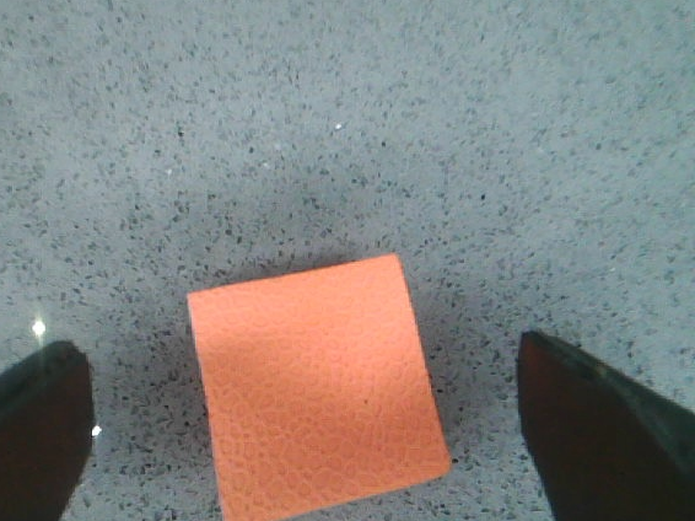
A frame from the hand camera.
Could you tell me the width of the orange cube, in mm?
57

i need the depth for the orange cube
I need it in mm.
154

